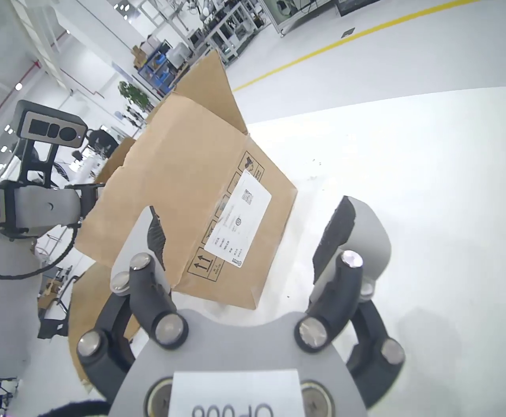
Question: Would you say the white label at pixel (x=234, y=232) is farther from the viewer than the round metal flange at pixel (x=157, y=400), or closer to the viewer?
Answer: Farther.

Question: If someone slid the round metal flange at pixel (x=157, y=400) over to the box at pixel (x=188, y=162), would it travel up or down in the frame?
Answer: Up.

Question: So if the white label at pixel (x=234, y=232) were to go to where the box at pixel (x=188, y=162) is, what's that move in the camera's left/right, up/down and forward/back?
Answer: Left 5.5 centimetres / up 9.2 centimetres / back 3.4 centimetres.

Question: With the gripper camera fixed, should the round metal flange at pixel (x=157, y=400) be shifted right or left to centre it horizontally?
Answer: Right.

